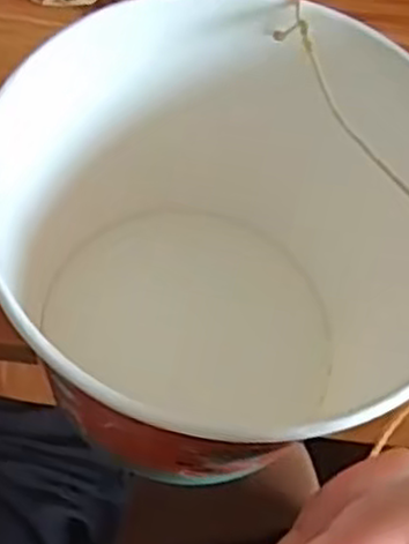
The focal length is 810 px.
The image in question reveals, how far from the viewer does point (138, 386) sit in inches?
15.58

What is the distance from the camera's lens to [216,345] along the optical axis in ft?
1.293

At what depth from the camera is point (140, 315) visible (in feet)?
1.287

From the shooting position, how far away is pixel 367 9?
1.584 ft

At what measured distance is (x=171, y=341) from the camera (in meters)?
0.395

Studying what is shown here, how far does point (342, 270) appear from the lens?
37.5cm

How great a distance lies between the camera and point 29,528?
487 mm

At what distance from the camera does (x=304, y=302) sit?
15.12 inches

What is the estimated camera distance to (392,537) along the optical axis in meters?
0.186
